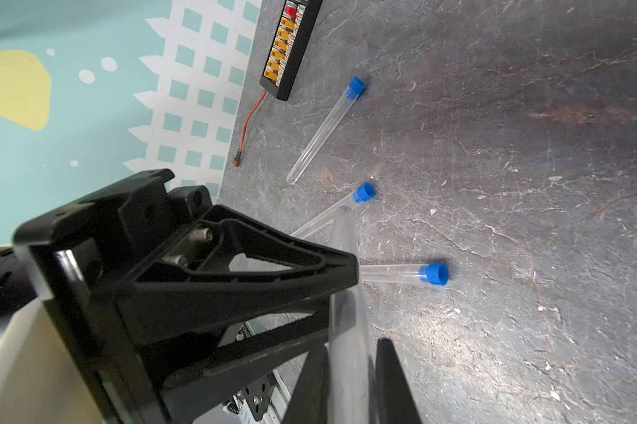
In the approach direction, what's the distance between the fingertips and the test tube located at (356, 87)?
Options: 54.4 cm | 27.6 cm
27.6 cm

In the approach direction, what's the distance between the fingertips and the blue stopper located at (436, 272)?
Options: 6.8 cm | 3.7 cm | 12.4 cm | 22.8 cm
12.4 cm

I'm trying to aim at the test tube located at (356, 87) — tell me the sideways and up/down shift.
Options: 0.9 cm to the right and 4.6 cm up | 0.9 cm to the right and 4.6 cm down
0.9 cm to the right and 4.6 cm up

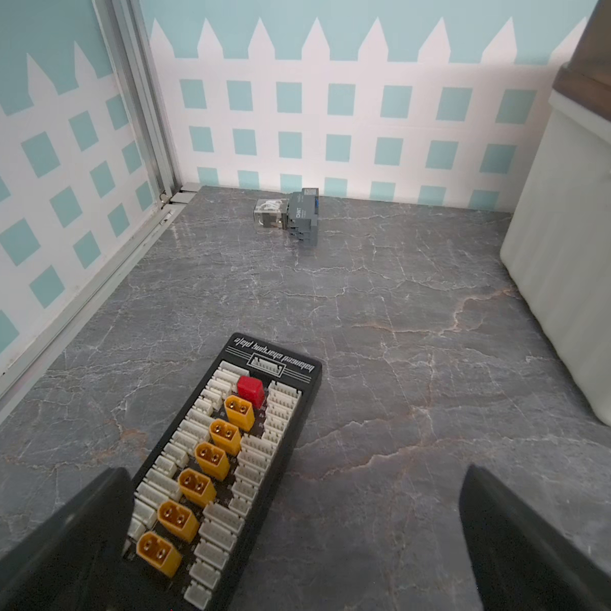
In the approach direction, what's the distance between the fingertips and the black connector board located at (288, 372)?
Options: 48.4 cm | 23.2 cm | 11.1 cm
11.1 cm

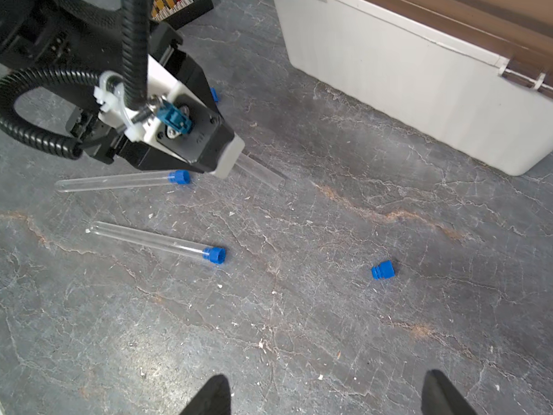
In the approach direction, what's the distance between the fingertips and the blue stopper located at (381, 272)?
Options: 19.6 cm | 35.9 cm | 10.6 cm
19.6 cm

